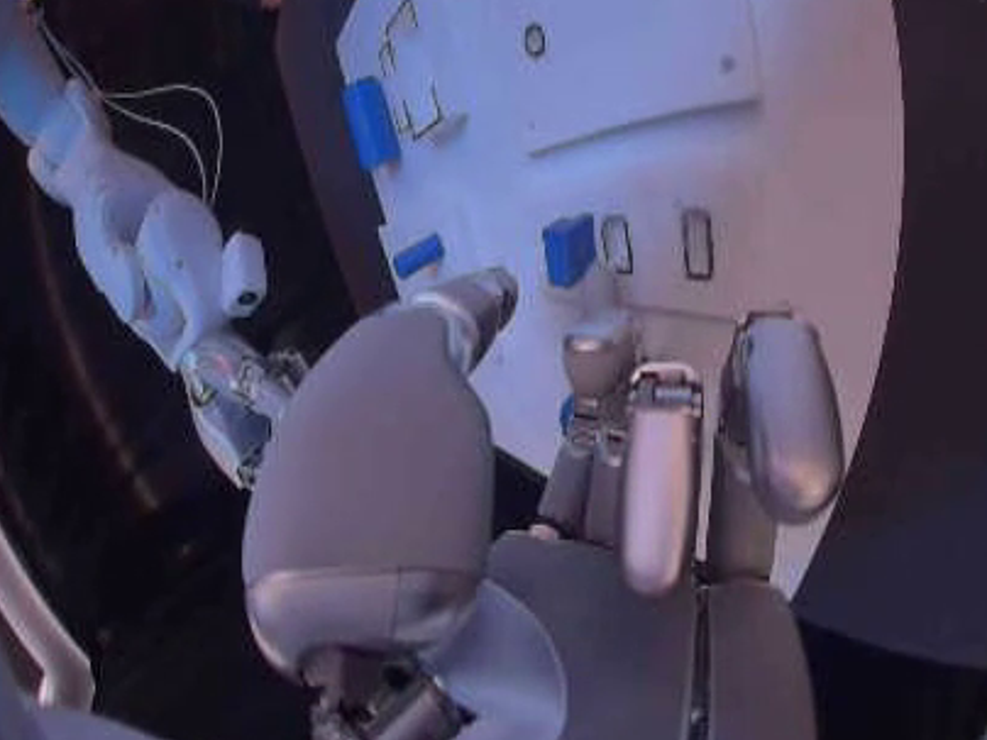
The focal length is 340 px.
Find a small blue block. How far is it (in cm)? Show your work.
Pixel: (367, 111)
Edges: (359, 82), (381, 162)
Size in the image = √((381 − 359)² + (162 − 82)²) = 83 px
Real size ≈ 5.3 cm
Distance from the camera = focal length × real size / size in the image = 340 × 5.3 / 83 = 21.7 cm
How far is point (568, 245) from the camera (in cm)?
13.0
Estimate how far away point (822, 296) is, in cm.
9.2
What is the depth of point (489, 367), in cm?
25.5
